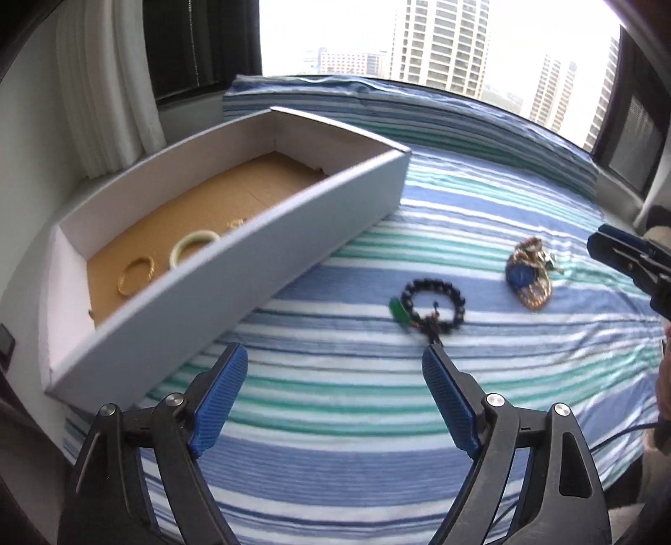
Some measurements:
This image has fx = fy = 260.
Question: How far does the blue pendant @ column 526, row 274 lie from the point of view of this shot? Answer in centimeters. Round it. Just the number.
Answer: 27

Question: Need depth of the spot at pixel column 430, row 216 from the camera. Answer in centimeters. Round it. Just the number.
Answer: 37

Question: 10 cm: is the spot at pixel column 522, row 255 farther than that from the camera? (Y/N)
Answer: Y.

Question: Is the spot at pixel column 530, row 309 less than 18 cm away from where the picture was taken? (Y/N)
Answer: N.

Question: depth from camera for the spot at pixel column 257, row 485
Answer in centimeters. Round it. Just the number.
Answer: 16

